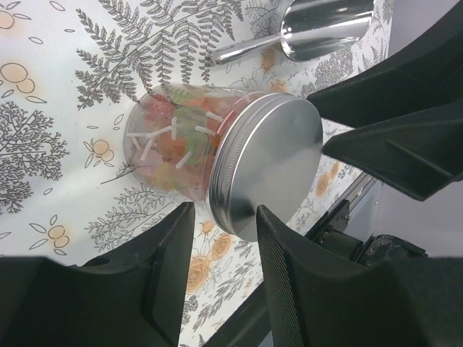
Determine how far the end effector tips are from the metal scoop seen at column 317, row 28. I need it in cm. Format: JSON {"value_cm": 21.0}
How far is the lid seen at column 269, row 152 in front of your fingers, counting only the direction they point (cm)? Format: JSON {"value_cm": 1.9}
Sideways adjustment for the jar seen at column 236, row 150 (cm)? Format: JSON Count left as positive. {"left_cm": -0.6}
Which side would I find the lid seen at column 269, row 152 on relative to my fingers, left or right? Format: JSON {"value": "right"}
I want to know how far the jar seen at column 236, row 150 is from the camera. I need it in cm. Format: JSON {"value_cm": 13.1}
